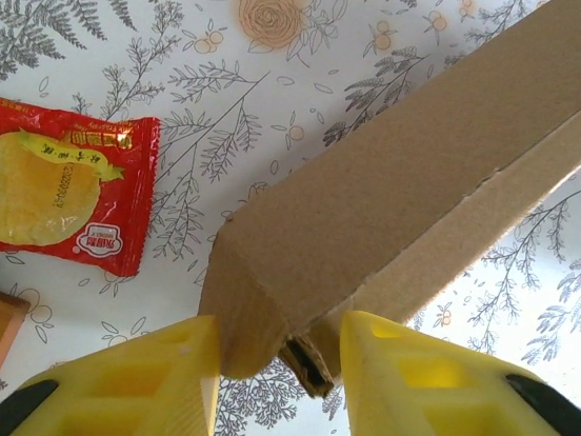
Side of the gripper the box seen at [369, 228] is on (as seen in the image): right
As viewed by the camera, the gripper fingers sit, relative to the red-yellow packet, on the right.
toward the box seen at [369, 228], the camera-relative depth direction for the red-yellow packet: closer
